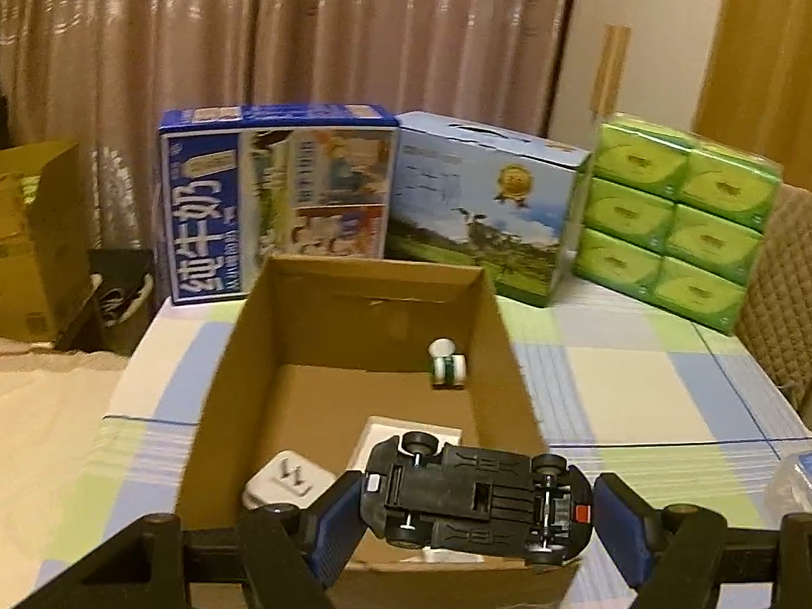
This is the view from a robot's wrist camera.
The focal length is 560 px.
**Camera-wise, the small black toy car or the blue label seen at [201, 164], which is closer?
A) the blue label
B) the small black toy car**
B)

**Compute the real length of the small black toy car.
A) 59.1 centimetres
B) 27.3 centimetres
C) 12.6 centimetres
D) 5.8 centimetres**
D)

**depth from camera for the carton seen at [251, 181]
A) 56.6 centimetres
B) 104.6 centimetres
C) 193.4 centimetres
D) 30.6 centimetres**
A)

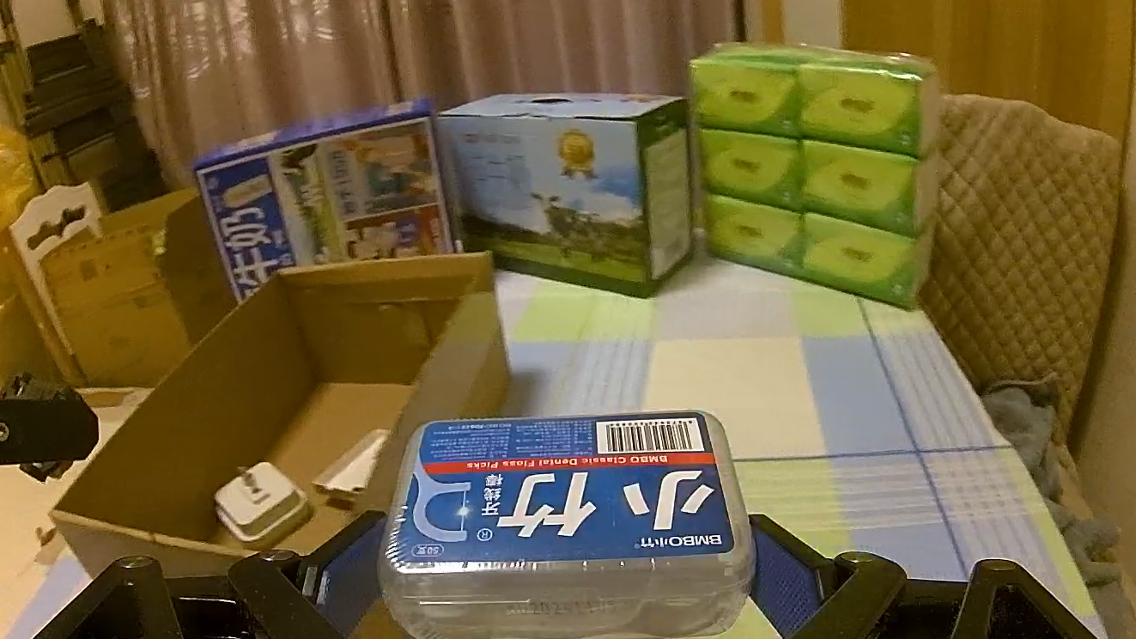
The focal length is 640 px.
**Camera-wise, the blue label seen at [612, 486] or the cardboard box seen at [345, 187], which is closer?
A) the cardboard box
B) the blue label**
B)

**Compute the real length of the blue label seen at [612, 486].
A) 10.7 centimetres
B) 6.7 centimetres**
B)

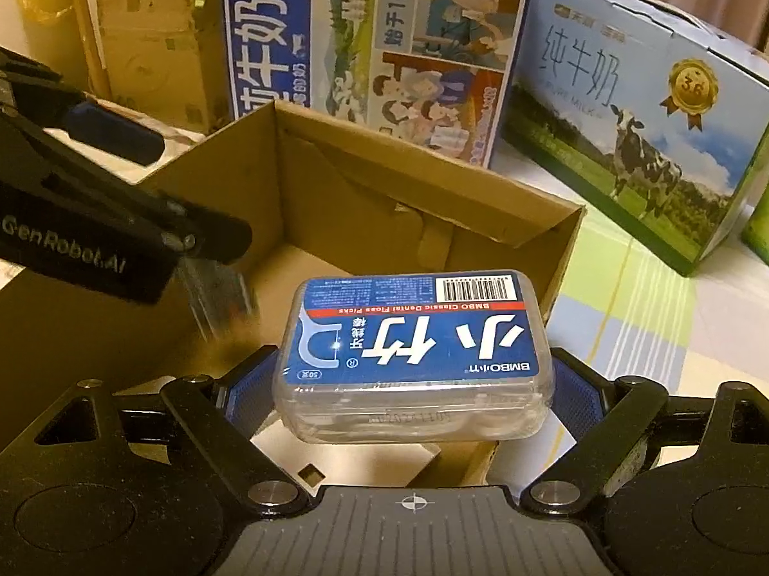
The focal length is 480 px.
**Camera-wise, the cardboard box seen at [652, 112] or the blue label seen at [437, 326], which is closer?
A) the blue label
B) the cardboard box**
A)

